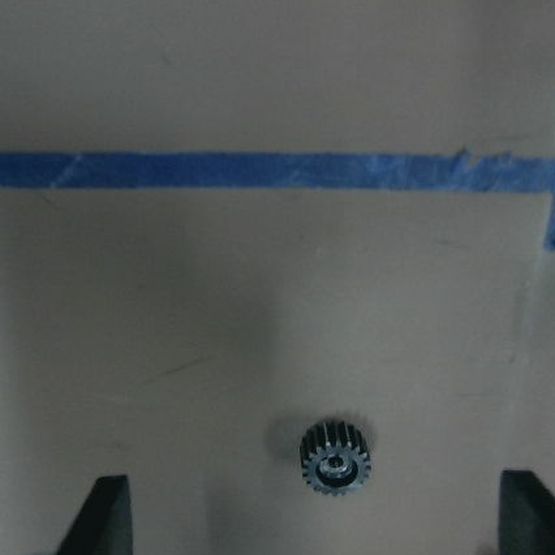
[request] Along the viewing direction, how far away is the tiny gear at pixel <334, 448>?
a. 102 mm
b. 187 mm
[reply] b
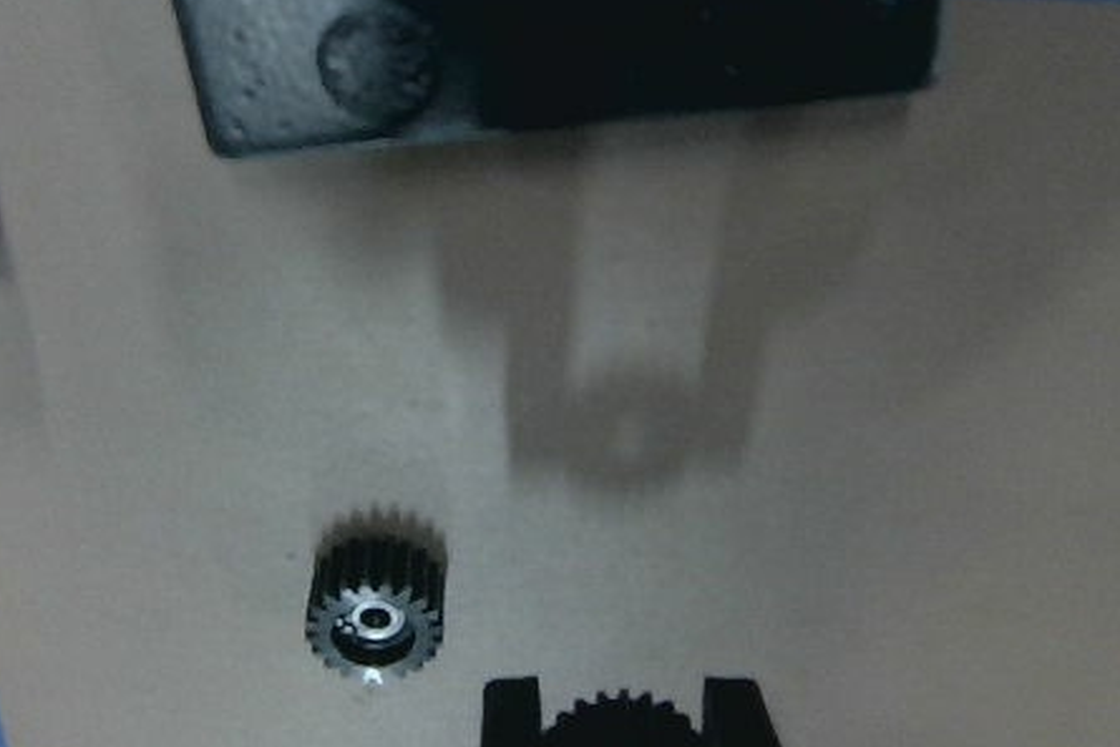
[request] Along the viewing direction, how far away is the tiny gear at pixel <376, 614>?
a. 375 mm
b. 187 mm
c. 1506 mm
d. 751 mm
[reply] b
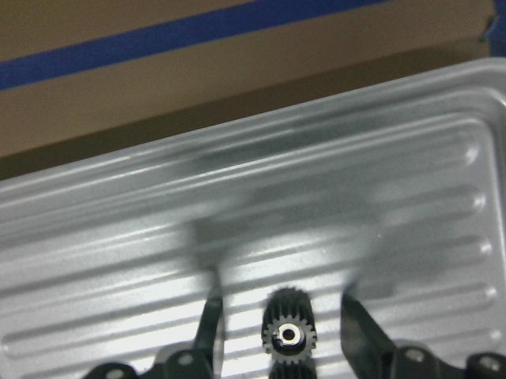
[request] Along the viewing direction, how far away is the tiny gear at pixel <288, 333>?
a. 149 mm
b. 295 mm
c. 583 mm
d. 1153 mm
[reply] a
